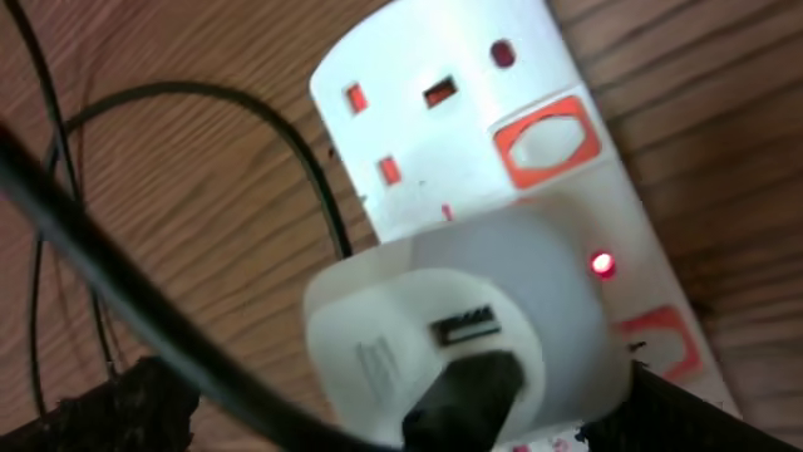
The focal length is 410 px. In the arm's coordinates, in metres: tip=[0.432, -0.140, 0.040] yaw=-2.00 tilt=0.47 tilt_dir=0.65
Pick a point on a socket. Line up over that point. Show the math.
Socket: pixel (441, 113)
Where the gripper would land: (396, 373)
Offset right in the image ≈ 0.000 m
Offset up in the image ≈ 0.060 m
Image right, in the arm's axes = (cos(yaw), sin(yaw)) = (cos(-2.00), sin(-2.00)) = (-0.416, -0.909)
Image up, in the arm's axes = (-sin(yaw), cos(yaw)) = (0.909, -0.416)
Move = offset right × image right + offset up × image up = 0.000 × (-0.416, -0.909) + 0.060 × (0.909, -0.416) = (0.055, -0.025) m
Goal = tip + move = (0.432, -0.140) + (0.055, -0.025) = (0.487, -0.165) m
Distance to move = √(0.055² + (-0.025)²) = 0.060 m
Lined up to begin with (within 0.02 m)? 0.060 ≥ 0.02, so no
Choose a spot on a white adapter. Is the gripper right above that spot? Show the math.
White adapter: pixel (425, 301)
Where the gripper would land: (396, 373)
Offset right in the image ≈ 0.010 m
Offset up in the image ≈ 0.024 m
Image right, in the arm's axes = (cos(yaw), sin(yaw)) = (cos(-2.00), sin(-2.00)) = (-0.416, -0.909)
Image up, in the arm's axes = (-sin(yaw), cos(yaw)) = (0.909, -0.416)
Move = offset right × image right + offset up × image up = 0.010 × (-0.416, -0.909) + 0.024 × (0.909, -0.416) = (0.018, -0.019) m
Goal = tip + move = (0.432, -0.140) + (0.018, -0.019) = (0.450, -0.159) m
Distance to move = √(0.018² + (-0.019)²) = 0.026 m
Lined up (within 0.02 m)? 0.026 ≥ 0.02, so no
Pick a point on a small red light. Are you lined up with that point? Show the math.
Small red light: pixel (604, 263)
Where the gripper would land: (396, 373)
Offset right in the image ≈ 0.041 m
Offset up in the image ≈ 0.025 m
Image right, in the arm's axes = (cos(yaw), sin(yaw)) = (cos(-2.00), sin(-2.00)) = (-0.416, -0.909)
Image up, in the arm's axes = (-sin(yaw), cos(yaw)) = (0.909, -0.416)
Move = offset right × image right + offset up × image up = 0.041 × (-0.416, -0.909) + 0.025 × (0.909, -0.416) = (0.006, -0.048) m
Goal = tip + move = (0.432, -0.140) + (0.006, -0.048) = (0.438, -0.188) m
Distance to move = √(0.006² + (-0.048)²) = 0.048 m
Lined up (within 0.02 m)? 0.048 ≥ 0.02, so no
